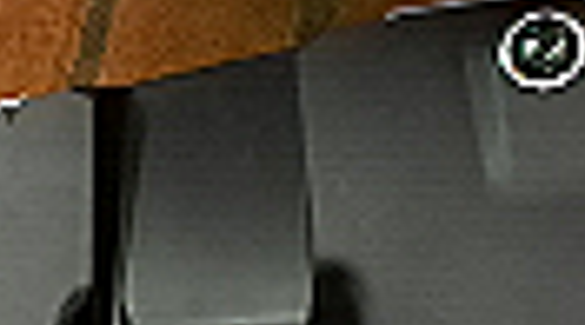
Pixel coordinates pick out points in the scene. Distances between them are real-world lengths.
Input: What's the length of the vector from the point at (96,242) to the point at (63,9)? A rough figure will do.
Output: Around 50 centimeters, point to point.
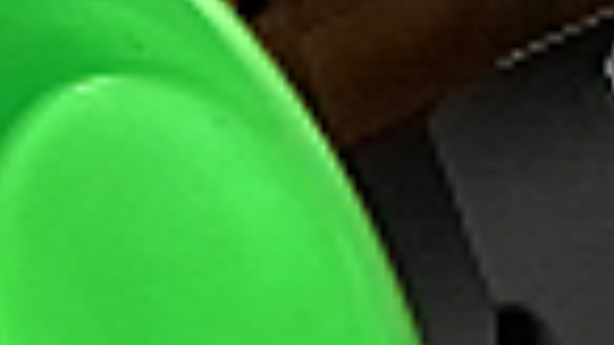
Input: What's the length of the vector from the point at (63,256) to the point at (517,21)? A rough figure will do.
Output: Around 79 centimeters, point to point.
